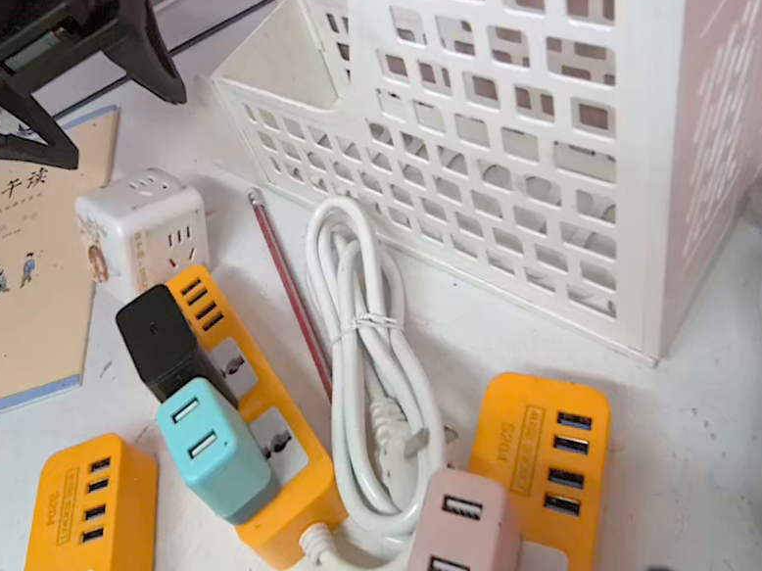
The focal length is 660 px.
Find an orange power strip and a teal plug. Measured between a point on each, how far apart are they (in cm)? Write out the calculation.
Orange power strip: pixel (540, 448), depth ≈ 25.9 cm
Teal plug: pixel (219, 460), depth ≈ 24.9 cm
Difference across the image ≈ 12.4 cm
Depth difference = 25.9 − 24.9 = 1.0 cm
Total distance = √(difference across the image² + depth difference²) = √(12.4² + 1.0²) = 12.4 cm
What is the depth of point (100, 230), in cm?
38.9
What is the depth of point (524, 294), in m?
0.327
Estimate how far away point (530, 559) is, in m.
0.237
